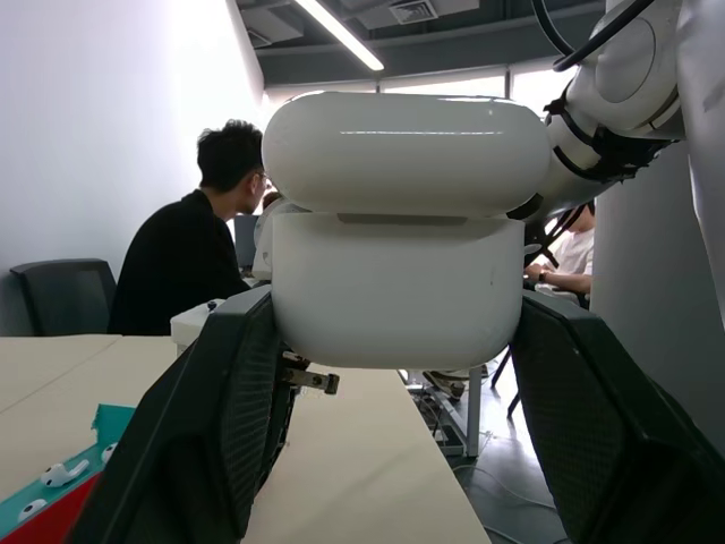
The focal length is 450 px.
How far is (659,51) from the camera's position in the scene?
0.749 ft

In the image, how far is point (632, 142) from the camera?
274 mm

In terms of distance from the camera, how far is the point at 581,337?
71 millimetres

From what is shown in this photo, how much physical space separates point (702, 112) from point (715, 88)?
0.034 feet

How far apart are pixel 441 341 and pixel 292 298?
3.0 centimetres

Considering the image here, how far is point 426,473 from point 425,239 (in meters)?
0.301

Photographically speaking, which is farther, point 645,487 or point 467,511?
point 467,511

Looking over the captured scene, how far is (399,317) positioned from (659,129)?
24.4cm

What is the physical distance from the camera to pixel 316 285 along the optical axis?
86mm

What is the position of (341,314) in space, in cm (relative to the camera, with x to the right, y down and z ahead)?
(-0.4, 0.8, 8.7)

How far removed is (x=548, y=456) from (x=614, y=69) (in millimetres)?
256

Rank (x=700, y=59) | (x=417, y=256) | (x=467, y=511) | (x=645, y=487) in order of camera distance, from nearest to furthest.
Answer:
(x=645, y=487)
(x=417, y=256)
(x=700, y=59)
(x=467, y=511)

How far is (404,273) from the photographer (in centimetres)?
8.6

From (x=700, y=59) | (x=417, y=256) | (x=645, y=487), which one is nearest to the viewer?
(x=645, y=487)

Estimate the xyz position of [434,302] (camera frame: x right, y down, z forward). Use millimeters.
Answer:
(14, 5, 86)

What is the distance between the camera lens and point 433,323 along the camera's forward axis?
87 mm

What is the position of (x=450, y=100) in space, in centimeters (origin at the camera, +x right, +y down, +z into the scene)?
(1.5, -3.0, 7.5)

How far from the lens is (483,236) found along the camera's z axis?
0.084 metres

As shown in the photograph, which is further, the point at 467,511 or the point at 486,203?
the point at 467,511

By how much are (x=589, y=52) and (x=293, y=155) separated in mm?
262

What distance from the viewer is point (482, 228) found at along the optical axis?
8.4cm

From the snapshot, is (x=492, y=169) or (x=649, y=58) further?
(x=649, y=58)

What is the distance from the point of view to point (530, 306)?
87mm
